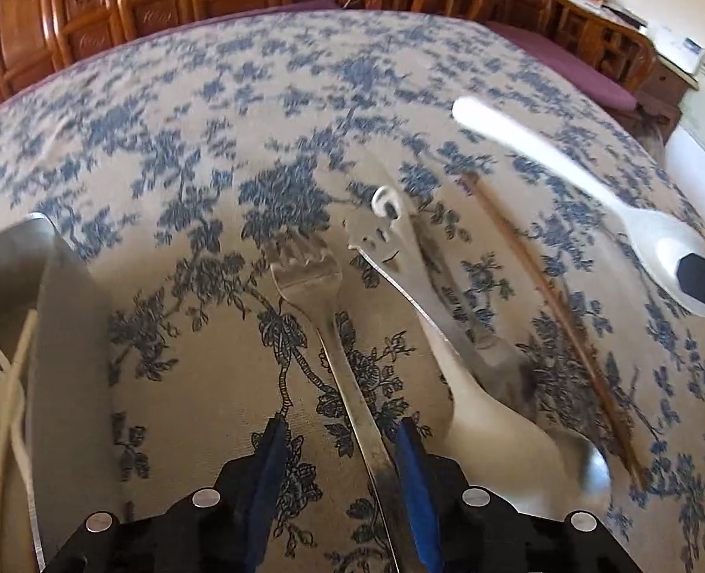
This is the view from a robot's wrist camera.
| steel fork in frame | Yes. |
| tray (x, y) | 68,313 |
| larger camera distance pixel 403,460 or pixel 391,248 | pixel 391,248 |
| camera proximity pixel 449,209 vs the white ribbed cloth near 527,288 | Not in the image. |
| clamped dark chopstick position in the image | Clamped dark chopstick not visible. |
| pixel 75,462 range from camera (centimeters) | 8.1 |
